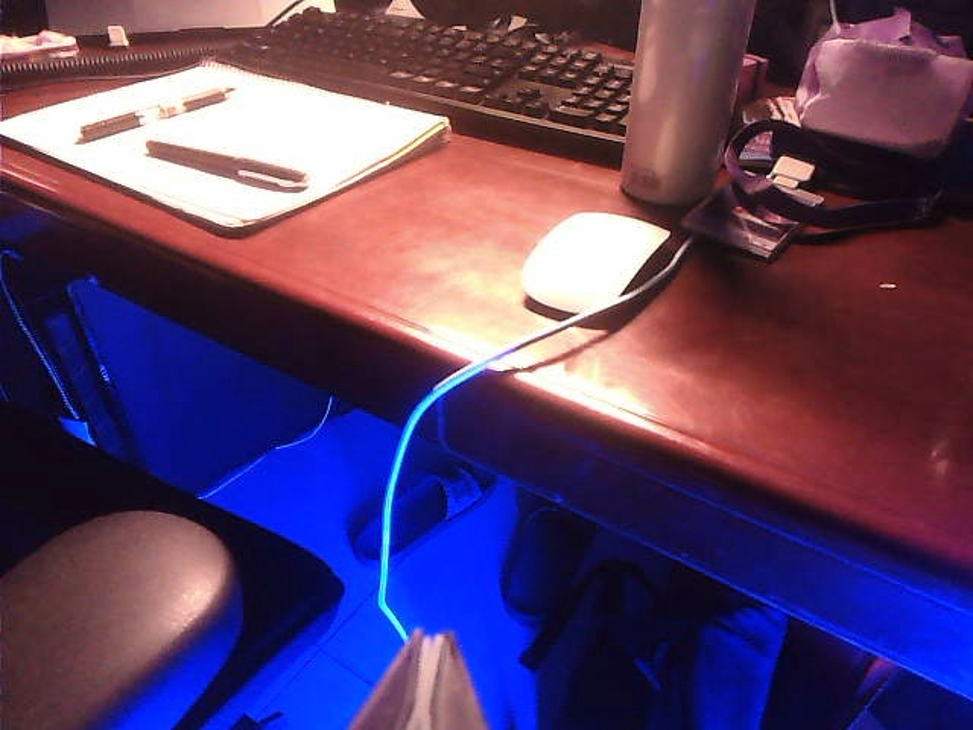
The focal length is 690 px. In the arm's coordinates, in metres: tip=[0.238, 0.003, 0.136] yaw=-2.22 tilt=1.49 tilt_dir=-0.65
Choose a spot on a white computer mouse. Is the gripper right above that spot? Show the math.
White computer mouse: at (593, 263)
Going straight down, the gripper lands: below the picture
Offset right in the picture ~ 0.057 m
Offset up in the picture ~ 0.288 m
Picture right, in the arm's axes = (cos(yaw), sin(yaw)) = (cos(-2.22), sin(-2.22)) = (-0.605, -0.797)
Picture up, in the arm's axes = (-sin(yaw), cos(yaw)) = (0.797, -0.605)
Move = offset right * picture right + offset up * picture up = 0.057 * (-0.605, -0.797) + 0.288 * (0.797, -0.605) = (0.195, -0.220) m
Target = tip + move = (0.238, 0.003) + (0.195, -0.220) = (0.433, -0.217) m
Length of the move = sqrt(0.195**2 + (-0.220)**2) = 0.294 m
Lined up (within 0.02 m)? 0.294 >= 0.02, so no
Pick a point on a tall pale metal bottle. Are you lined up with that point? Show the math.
Tall pale metal bottle: at (684, 99)
Going straight down, the gripper lands: below the picture
Offset right in the picture ~ 0.118 m
Offset up in the picture ~ 0.390 m
Picture right, in the arm's axes = (cos(yaw), sin(yaw)) = (cos(-2.22), sin(-2.22)) = (-0.605, -0.797)
Picture up, in the arm's axes = (-sin(yaw), cos(yaw)) = (0.797, -0.605)
Move = offset right * picture right + offset up * picture up = 0.118 * (-0.605, -0.797) + 0.390 * (0.797, -0.605) = (0.239, -0.330) m
Target = tip + move = (0.238, 0.003) + (0.239, -0.330) = (0.477, -0.327) m
Length of the move = sqrt(0.239**2 + (-0.330)**2) = 0.407 m
Lined up (within 0.02 m)? 0.407 >= 0.02, so no
